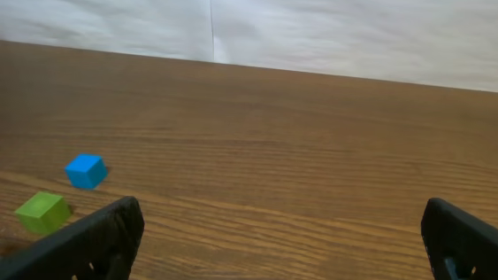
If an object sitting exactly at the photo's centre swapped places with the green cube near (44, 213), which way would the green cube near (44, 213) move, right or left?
Right
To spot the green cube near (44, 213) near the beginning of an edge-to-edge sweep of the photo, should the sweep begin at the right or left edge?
Left
